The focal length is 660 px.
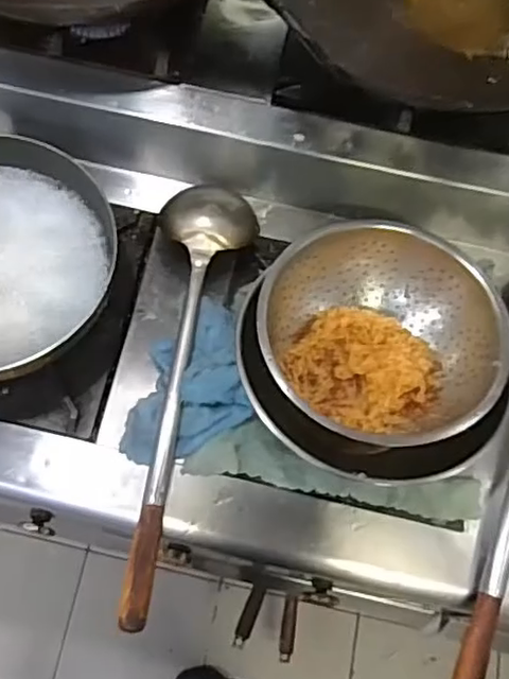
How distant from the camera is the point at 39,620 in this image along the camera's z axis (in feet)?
4.349

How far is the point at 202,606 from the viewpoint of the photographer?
140.6 cm

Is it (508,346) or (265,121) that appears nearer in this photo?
(508,346)

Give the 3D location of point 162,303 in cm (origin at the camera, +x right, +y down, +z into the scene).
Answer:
(-11.1, -4.1, 78.3)

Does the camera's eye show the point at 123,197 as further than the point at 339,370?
Yes

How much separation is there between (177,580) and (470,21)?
115.5cm

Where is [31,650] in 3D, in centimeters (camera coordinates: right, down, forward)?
(-46.9, 65.6, 130.1)

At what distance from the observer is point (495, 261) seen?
2.830 ft

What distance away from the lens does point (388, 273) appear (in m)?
0.765

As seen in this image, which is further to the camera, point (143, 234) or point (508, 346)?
point (143, 234)

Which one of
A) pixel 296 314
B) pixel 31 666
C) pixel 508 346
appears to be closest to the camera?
pixel 508 346

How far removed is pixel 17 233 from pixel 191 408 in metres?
0.277

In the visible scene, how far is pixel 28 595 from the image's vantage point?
4.347ft

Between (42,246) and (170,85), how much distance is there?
241mm

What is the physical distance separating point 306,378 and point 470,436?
171 mm

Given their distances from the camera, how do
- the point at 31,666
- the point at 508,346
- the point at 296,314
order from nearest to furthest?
the point at 508,346 < the point at 296,314 < the point at 31,666

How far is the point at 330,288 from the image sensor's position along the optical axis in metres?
0.769

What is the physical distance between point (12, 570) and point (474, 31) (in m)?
1.249

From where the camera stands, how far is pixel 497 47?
0.751 metres

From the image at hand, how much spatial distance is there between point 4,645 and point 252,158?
110.6 cm

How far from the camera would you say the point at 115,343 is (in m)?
0.740

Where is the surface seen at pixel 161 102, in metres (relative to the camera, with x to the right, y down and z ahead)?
(-0.110, -0.270, 0.771)

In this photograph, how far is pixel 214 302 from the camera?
78.8 centimetres
